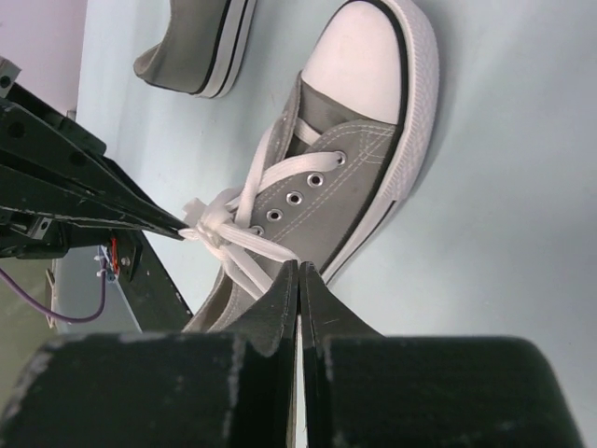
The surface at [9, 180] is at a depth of 179 millimeters.
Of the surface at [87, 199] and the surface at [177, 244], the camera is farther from the surface at [177, 244].
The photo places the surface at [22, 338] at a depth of 2619 millimeters.
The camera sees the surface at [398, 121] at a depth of 183 millimeters.
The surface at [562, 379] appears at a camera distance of 167 millimeters.
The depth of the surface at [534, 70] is 166 millimeters.
